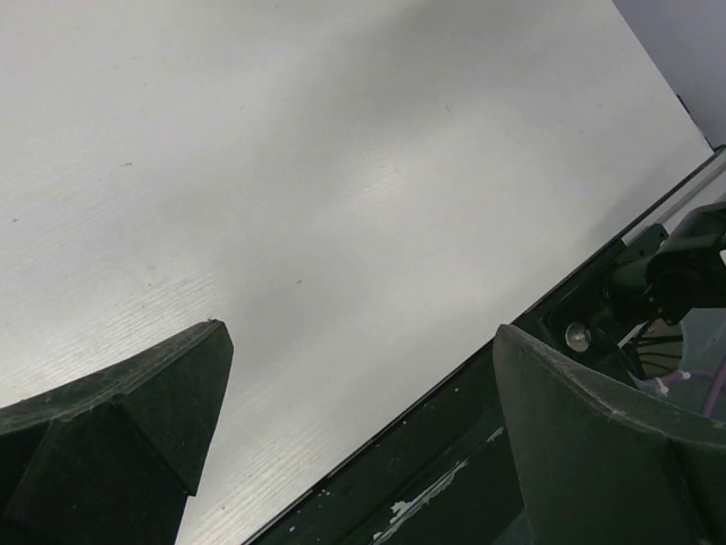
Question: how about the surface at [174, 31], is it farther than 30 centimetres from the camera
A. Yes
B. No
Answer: A. Yes

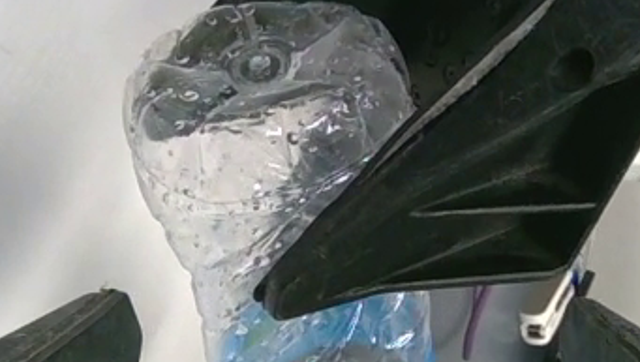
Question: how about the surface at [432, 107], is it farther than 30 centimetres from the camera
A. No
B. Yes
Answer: A. No

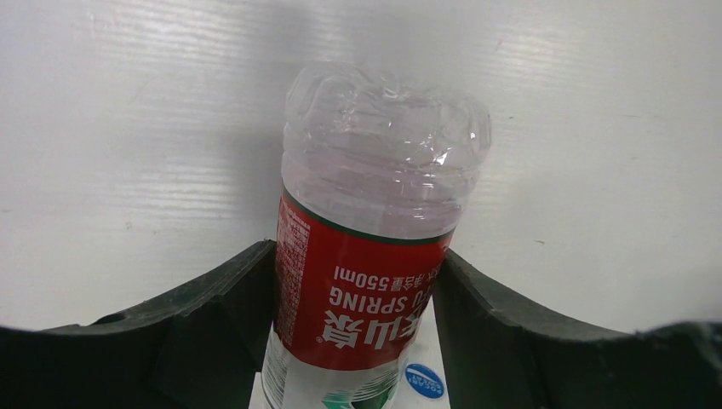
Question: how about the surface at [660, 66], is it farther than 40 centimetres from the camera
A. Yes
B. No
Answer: B. No

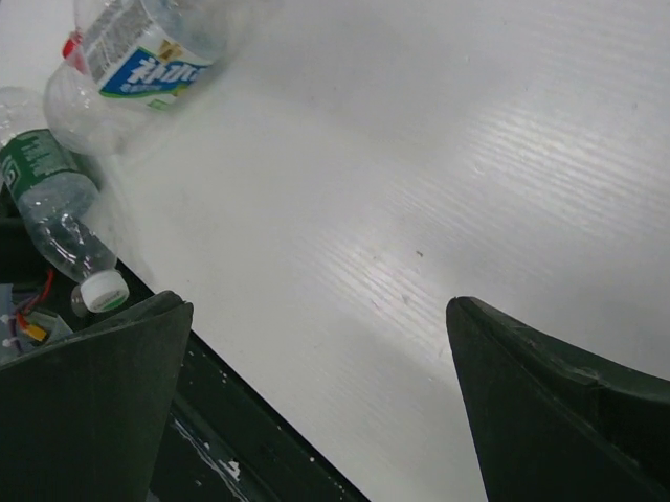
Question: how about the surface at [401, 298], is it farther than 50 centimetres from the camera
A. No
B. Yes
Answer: A. No

